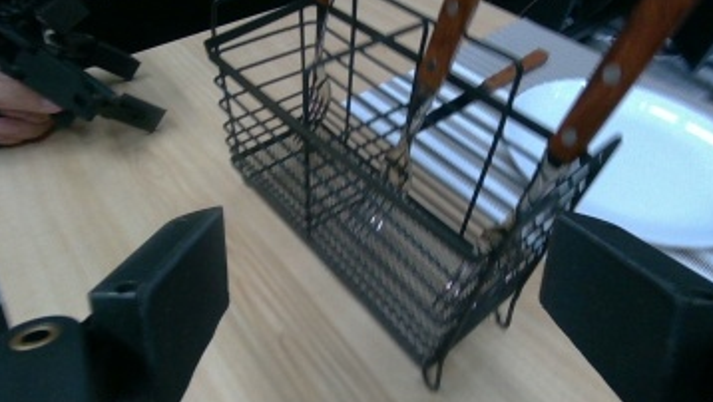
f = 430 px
Question: How far away does pixel x=36, y=198 sit from the point where this was shot? Use meters. Format: JSON
Answer: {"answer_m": 0.321}

Question: How far away does pixel x=118, y=88 sit from the point where this was shot? Use meters. Format: JSON
Answer: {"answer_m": 0.425}

Question: How far away does pixel x=253, y=213 sit from the point where this was shot? Use meters. Format: JSON
Answer: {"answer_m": 0.321}

Question: How far away does pixel x=249, y=170 sit from the point where this was shot? Use meters. Format: JSON
Answer: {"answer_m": 0.345}

Question: How far away does pixel x=122, y=297 sit from the point where this was shot? Use meters. Format: JSON
Answer: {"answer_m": 0.060}

Question: How far away does pixel x=154, y=257 sit from the point where this was shot? Use meters. Format: JSON
Answer: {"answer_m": 0.070}

